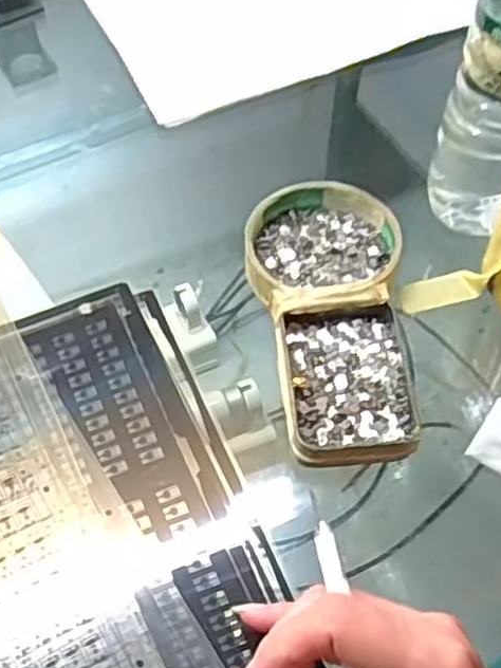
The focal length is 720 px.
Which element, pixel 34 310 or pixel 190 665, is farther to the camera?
pixel 34 310

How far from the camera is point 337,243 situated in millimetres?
439

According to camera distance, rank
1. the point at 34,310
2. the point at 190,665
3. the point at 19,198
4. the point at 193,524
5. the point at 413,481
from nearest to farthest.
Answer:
the point at 190,665
the point at 193,524
the point at 34,310
the point at 413,481
the point at 19,198

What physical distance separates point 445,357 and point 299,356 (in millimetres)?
251

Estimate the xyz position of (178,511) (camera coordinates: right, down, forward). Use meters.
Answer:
(-0.035, 0.085, 0.332)

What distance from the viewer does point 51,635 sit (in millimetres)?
291

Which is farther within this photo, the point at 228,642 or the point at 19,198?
the point at 19,198

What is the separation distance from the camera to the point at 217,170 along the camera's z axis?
0.76 m

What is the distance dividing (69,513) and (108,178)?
0.47 meters

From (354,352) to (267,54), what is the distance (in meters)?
0.27

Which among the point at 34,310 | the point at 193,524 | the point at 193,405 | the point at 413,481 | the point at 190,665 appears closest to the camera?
the point at 190,665

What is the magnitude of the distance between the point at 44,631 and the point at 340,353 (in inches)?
8.01

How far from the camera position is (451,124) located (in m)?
0.42

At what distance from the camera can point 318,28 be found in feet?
1.93

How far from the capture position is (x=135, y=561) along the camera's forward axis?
1.030 ft

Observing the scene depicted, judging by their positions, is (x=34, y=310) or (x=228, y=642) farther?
(x=34, y=310)

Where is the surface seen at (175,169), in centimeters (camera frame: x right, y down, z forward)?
(-7.3, -14.5, 74.0)

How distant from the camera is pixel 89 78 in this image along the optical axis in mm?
755

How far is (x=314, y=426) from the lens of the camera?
0.36 m

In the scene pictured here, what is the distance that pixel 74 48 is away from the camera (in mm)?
743

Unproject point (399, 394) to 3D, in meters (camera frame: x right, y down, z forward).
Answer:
(0.073, 0.034, 0.367)

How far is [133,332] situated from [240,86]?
22.1 cm

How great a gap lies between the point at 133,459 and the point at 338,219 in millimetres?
192
